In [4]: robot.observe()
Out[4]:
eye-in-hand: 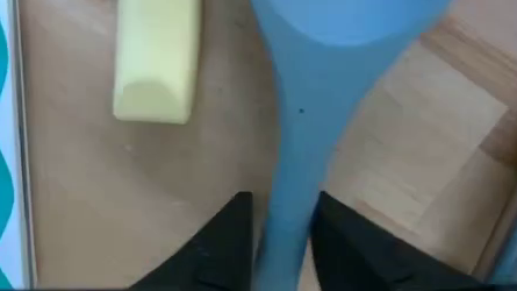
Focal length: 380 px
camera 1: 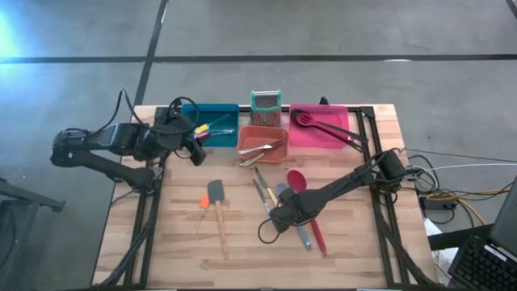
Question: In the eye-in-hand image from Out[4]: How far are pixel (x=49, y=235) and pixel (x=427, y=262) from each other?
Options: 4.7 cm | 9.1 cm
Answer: 9.1 cm

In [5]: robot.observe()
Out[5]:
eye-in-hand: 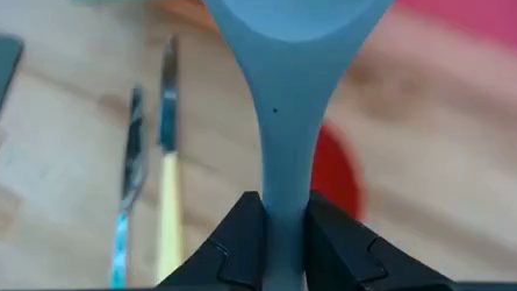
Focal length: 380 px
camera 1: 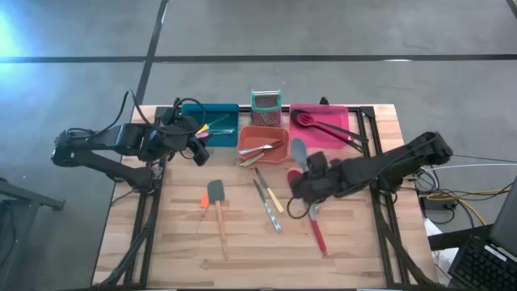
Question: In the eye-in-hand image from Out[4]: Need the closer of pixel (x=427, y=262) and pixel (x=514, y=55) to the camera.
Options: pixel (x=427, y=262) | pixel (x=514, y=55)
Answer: pixel (x=427, y=262)

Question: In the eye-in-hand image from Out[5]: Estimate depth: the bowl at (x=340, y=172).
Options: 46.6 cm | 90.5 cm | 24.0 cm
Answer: 24.0 cm

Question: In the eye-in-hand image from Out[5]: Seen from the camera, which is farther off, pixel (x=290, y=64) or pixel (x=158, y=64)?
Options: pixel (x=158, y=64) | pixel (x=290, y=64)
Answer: pixel (x=158, y=64)

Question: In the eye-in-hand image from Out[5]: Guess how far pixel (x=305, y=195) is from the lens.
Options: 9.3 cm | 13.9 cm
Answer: 9.3 cm

